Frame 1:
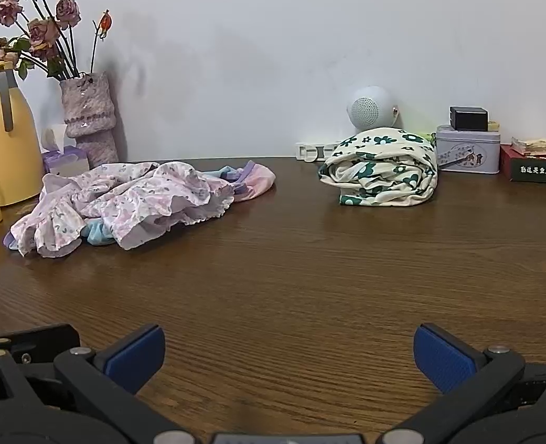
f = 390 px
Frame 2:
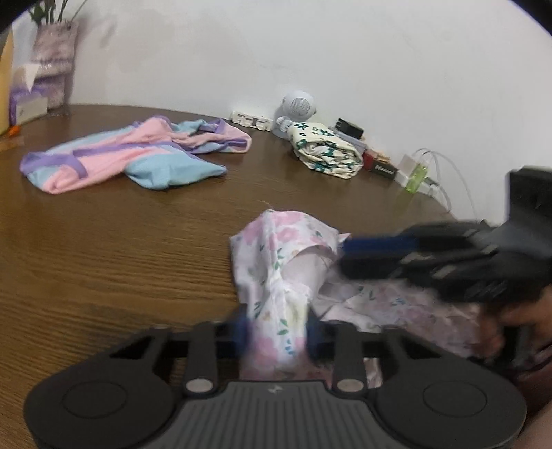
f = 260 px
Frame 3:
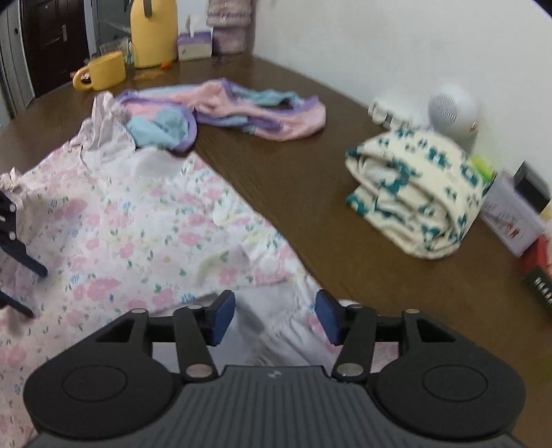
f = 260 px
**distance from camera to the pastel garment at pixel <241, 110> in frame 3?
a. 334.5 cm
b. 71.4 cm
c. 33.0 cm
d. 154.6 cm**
c

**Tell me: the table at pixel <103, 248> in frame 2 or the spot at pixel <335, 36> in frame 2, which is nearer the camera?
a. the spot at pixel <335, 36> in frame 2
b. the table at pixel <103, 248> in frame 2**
b

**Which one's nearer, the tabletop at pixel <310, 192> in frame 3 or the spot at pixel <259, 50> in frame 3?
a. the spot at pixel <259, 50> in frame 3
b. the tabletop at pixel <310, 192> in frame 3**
b

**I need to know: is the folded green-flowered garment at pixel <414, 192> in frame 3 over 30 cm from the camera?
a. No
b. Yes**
a

